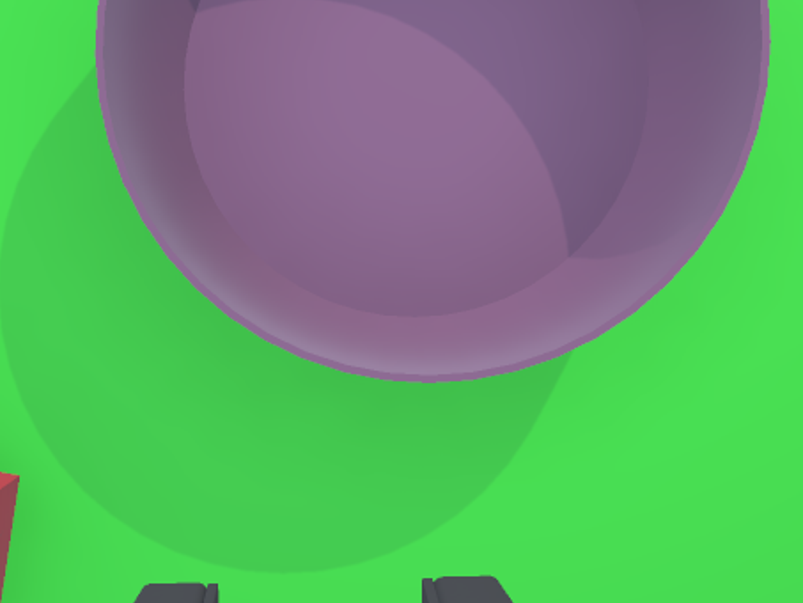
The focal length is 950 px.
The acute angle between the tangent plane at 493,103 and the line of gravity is 90 degrees.
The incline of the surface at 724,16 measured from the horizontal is 86 degrees.
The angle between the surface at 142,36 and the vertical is 10 degrees.
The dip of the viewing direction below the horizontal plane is 85 degrees.
